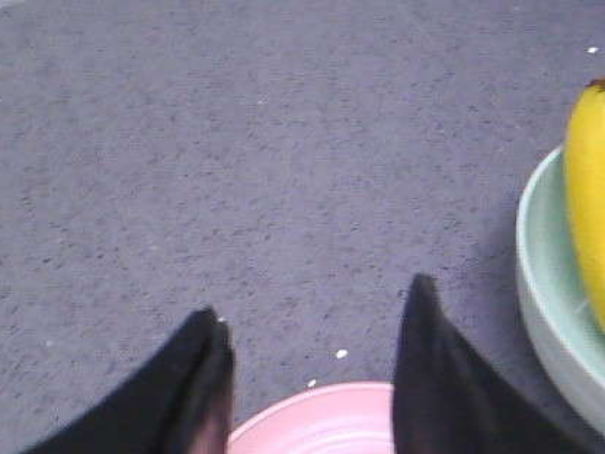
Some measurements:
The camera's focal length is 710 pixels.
<question>If I'm looking through this camera, how far away is point x=453, y=251 (cm)? Number only.</question>
<answer>44.1</answer>
<question>In this picture, how far from the camera is point x=288, y=281 (cm)? Number only.</question>
<answer>42.8</answer>
<question>what depth is point x=517, y=424 at
(Unit: cm) Number only.</question>
<answer>8.5</answer>
<question>Please tell me the depth of point x=341, y=5 as seen from the camera. (Unit: cm) Number only.</question>
<answer>60.8</answer>
<question>Please report the distance between the lens and point x=285, y=299. (Unit: cm) Number only.</question>
<answer>42.1</answer>
<question>Checking: how far is point x=489, y=349 from my camera right now (cm)? Number only.</question>
<answer>39.7</answer>
<question>Please tell me the depth of point x=373, y=307 as seen from the camera. (Unit: cm) Number only.</question>
<answer>41.6</answer>
<question>Give the 3D distance separating point x=285, y=299 and point x=288, y=281. (Unit: cm) Number only.</question>
<answer>1.2</answer>
